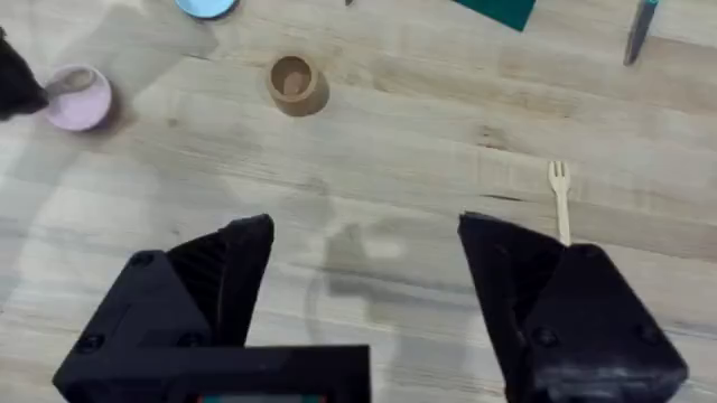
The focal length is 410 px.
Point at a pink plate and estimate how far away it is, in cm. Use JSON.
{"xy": [78, 110], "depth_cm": 47.5}
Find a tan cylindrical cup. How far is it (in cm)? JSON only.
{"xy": [297, 84], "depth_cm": 46.8}
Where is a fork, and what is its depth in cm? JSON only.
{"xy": [558, 172], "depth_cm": 49.7}
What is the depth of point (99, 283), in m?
0.464
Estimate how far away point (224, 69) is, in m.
0.492
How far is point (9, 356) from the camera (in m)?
0.453
